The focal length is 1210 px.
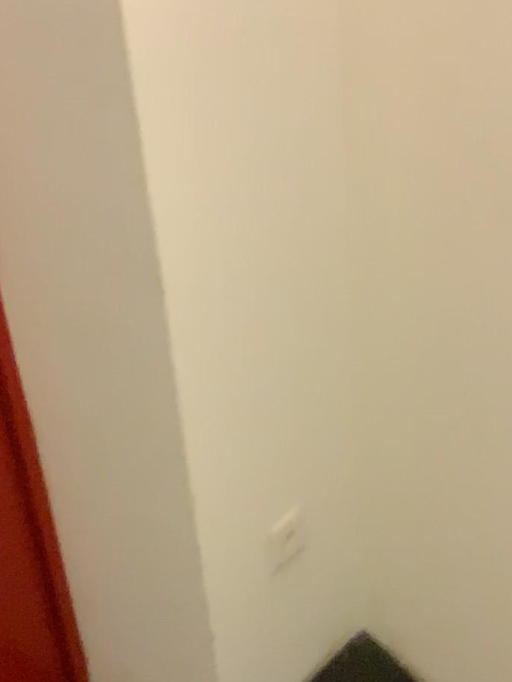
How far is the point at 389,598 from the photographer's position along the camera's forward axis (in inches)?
81.9

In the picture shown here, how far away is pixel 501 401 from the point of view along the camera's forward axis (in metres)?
1.59

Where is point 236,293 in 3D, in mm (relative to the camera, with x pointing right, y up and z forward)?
(-25, 62, 1623)

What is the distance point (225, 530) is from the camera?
1.76m

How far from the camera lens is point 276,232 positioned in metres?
1.66

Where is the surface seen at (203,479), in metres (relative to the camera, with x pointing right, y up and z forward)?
(-0.07, -0.19, 1.68)

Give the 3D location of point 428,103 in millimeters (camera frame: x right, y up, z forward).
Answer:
(214, 295, 1525)

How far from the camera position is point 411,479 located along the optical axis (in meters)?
1.89

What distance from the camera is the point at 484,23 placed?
1.38 m

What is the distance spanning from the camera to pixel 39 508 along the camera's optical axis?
1.90 meters

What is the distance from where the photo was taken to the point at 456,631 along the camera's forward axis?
1901mm

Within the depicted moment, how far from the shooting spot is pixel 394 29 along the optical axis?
1531mm
